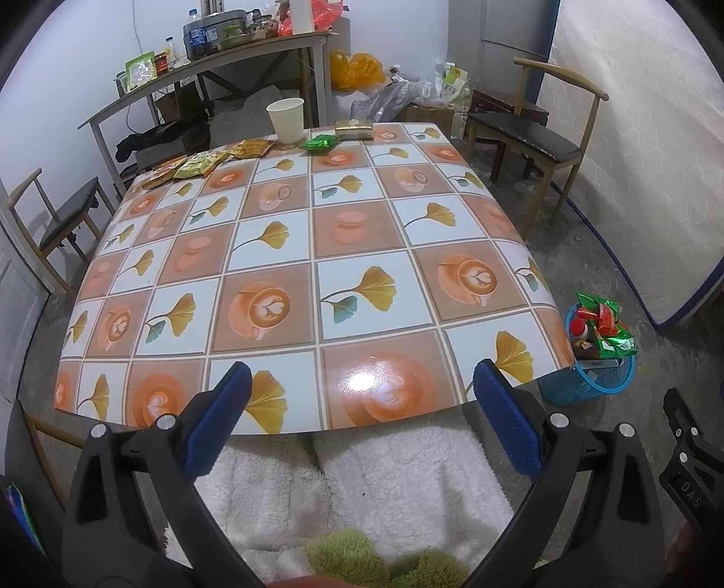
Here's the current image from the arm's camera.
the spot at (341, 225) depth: 12.5 in
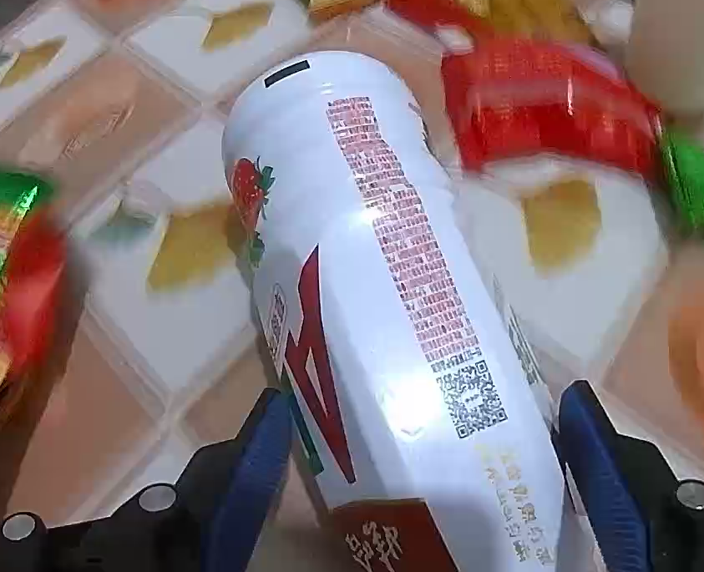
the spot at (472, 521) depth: 3.6 in
